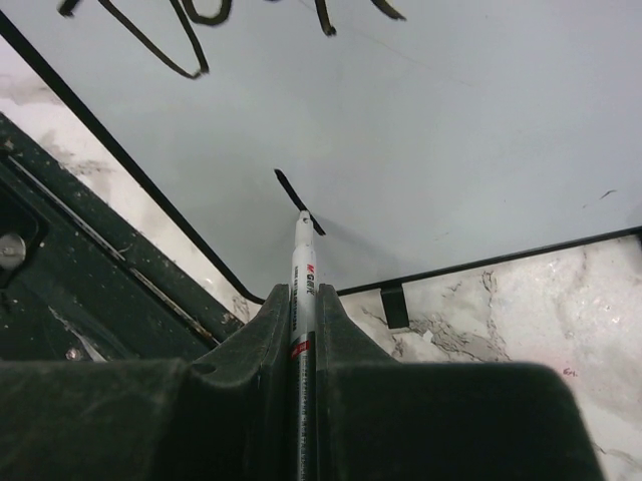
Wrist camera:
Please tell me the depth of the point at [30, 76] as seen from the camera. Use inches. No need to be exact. Approximately 13 in
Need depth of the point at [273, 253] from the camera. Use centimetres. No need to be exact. Approximately 21 cm
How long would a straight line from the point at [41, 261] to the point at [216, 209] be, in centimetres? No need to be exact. Approximately 23 cm
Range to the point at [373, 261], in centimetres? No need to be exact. Approximately 22 cm
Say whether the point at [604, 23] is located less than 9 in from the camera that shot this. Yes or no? Yes
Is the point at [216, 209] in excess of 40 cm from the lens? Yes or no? No
